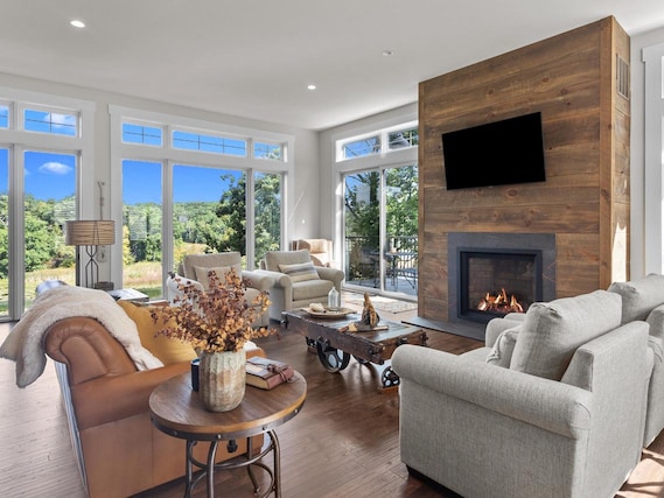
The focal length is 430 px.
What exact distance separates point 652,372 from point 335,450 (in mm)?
1711

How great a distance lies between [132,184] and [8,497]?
4.99 m

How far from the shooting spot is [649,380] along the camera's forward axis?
2.17m

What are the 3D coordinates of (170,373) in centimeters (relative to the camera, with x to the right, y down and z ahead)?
(-73, 56, 197)

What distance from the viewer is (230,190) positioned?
728cm

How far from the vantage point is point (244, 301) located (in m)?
1.67

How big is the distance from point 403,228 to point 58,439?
17.2 ft

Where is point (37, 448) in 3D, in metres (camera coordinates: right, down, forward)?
(-1.60, 1.09, 2.39)

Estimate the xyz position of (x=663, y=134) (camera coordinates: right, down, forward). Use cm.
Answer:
(309, -107, 391)

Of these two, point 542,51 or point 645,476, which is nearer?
point 645,476

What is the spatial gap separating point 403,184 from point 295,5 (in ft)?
11.8

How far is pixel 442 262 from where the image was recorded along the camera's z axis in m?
5.23

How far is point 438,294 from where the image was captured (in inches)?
209

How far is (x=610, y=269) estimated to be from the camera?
3758 mm

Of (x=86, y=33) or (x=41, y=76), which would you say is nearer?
(x=86, y=33)

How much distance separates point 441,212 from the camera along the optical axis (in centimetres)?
522

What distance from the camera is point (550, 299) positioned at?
419cm

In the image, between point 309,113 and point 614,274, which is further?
point 309,113

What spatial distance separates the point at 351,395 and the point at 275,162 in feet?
17.9

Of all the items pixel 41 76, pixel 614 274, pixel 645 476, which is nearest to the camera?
pixel 645 476

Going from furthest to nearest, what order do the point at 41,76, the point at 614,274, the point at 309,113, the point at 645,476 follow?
the point at 309,113, the point at 41,76, the point at 614,274, the point at 645,476

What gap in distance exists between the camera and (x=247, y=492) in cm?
195

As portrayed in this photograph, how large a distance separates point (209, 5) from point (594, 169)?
12.0 ft
